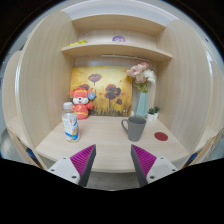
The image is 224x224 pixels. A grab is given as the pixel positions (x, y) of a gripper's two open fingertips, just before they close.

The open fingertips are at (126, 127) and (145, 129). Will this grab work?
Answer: Yes

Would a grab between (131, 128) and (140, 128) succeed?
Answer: No

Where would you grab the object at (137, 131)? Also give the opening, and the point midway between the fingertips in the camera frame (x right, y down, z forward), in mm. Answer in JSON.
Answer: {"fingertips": [[125, 126], [144, 131]], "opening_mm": 90, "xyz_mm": [100, 76, 372]}

